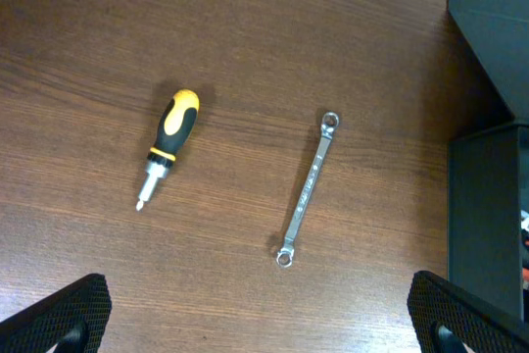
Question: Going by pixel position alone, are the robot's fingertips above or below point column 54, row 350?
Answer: above

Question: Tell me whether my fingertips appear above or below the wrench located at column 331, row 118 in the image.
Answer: below

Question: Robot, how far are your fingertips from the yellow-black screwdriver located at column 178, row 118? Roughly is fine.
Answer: approximately 0.22 m

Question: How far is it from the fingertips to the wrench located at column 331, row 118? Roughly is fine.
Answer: approximately 0.28 m

